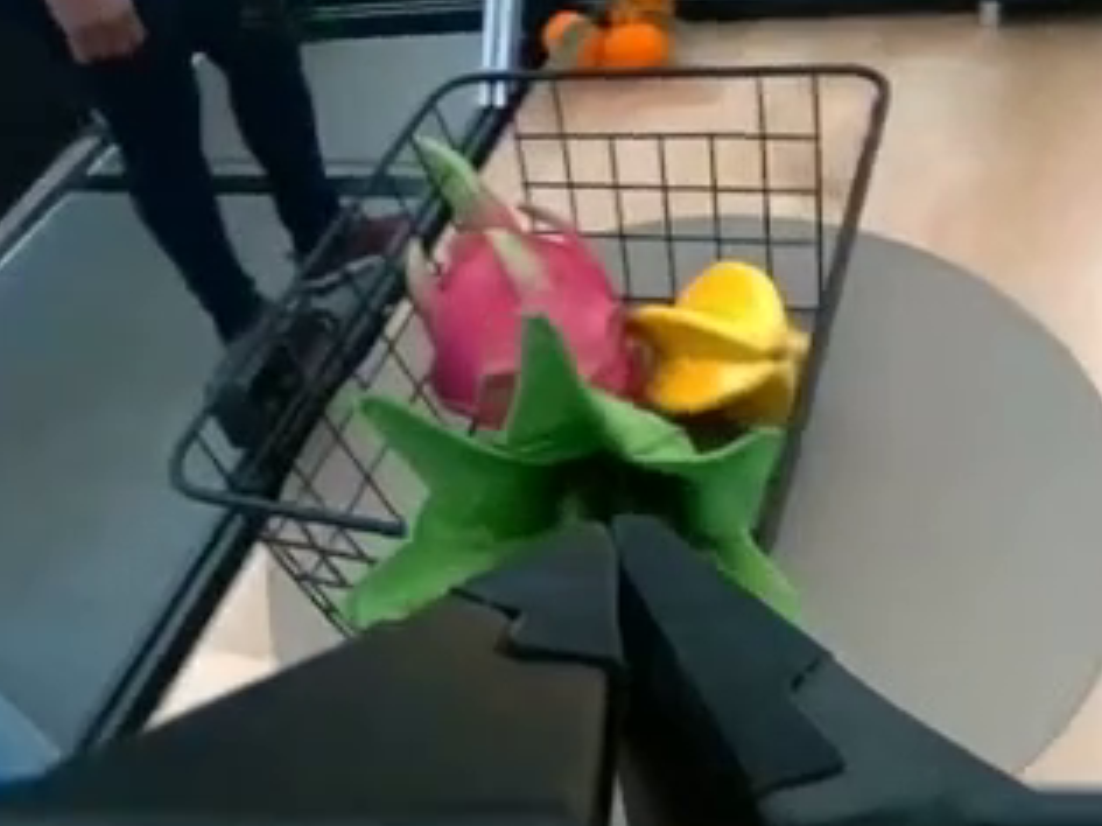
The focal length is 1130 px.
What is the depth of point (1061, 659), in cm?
40.7
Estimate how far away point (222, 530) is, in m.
0.554
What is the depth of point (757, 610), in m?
0.083
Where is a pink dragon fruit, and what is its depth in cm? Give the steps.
Location: (519, 271)
Edge pixels: (410, 295), (591, 254)
Apparent size = √((591 − 410)² + (295 − 254)²) = 186 px
Physical size ≈ 8.4 cm
Depth = focal length × physical size / apparent size = 1130 × 8.4 / 186 = 51.0 cm
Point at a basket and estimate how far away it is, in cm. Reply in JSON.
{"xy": [683, 208], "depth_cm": 66.2}
